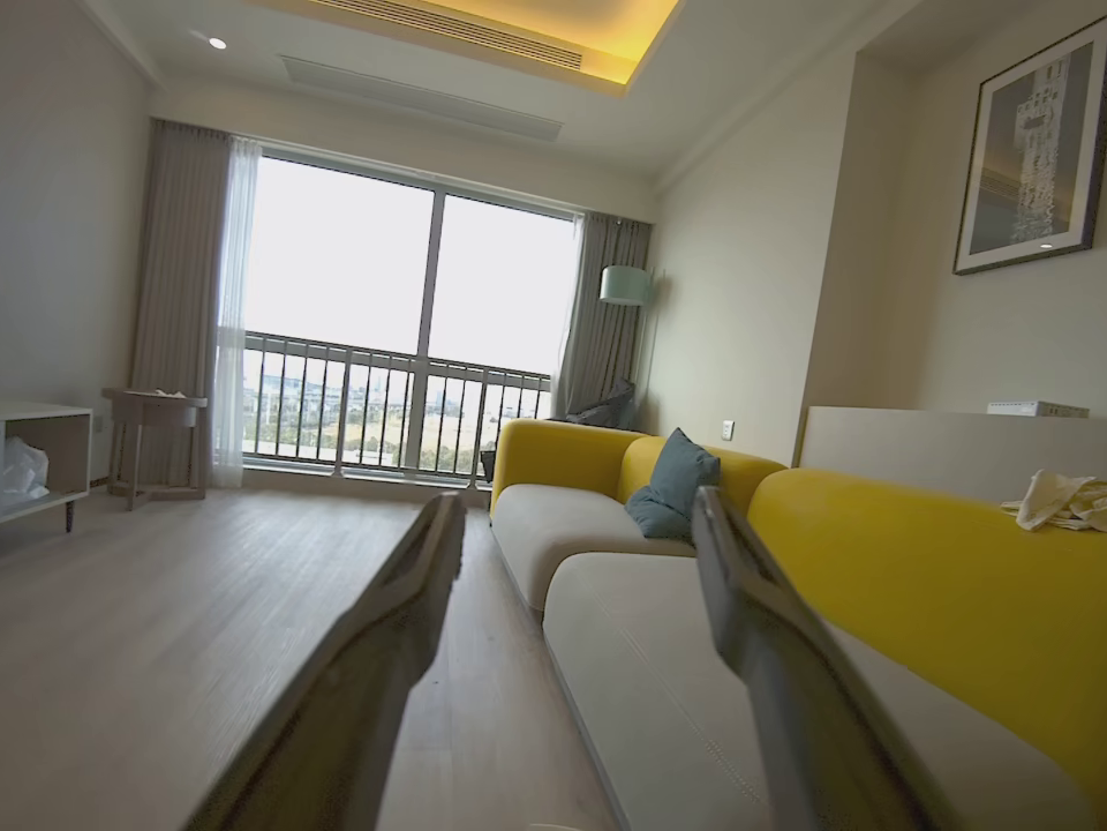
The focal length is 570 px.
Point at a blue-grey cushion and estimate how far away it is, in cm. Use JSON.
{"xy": [674, 502], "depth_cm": 167.9}
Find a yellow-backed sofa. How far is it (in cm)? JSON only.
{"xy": [991, 577], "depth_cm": 87.9}
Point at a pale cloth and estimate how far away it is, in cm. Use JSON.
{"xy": [1094, 509], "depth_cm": 81.7}
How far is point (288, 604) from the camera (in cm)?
171.4
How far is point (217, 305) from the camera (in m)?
2.812
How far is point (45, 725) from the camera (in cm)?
103.4
